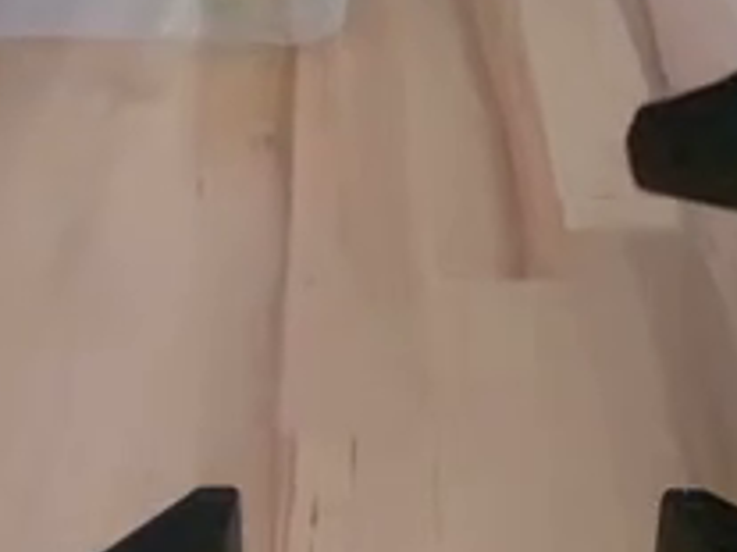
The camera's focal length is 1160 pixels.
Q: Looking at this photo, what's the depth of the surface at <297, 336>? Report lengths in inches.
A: 13.8 inches
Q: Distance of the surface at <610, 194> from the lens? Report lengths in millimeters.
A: 407 millimeters
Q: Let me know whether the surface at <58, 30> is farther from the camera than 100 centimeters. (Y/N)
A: N
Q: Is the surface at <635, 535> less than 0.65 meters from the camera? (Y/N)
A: Y
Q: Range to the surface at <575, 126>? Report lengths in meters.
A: 0.437 meters
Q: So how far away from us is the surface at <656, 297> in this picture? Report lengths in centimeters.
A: 37.0 centimeters
